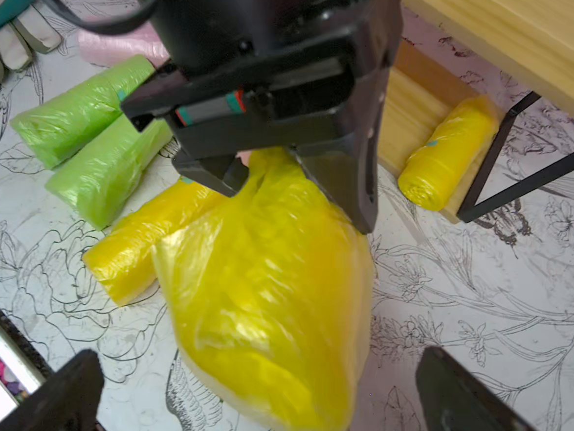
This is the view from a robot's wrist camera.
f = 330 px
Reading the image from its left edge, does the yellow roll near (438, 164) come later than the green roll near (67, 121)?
Yes.
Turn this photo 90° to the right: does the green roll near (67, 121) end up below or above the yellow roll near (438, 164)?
Above.
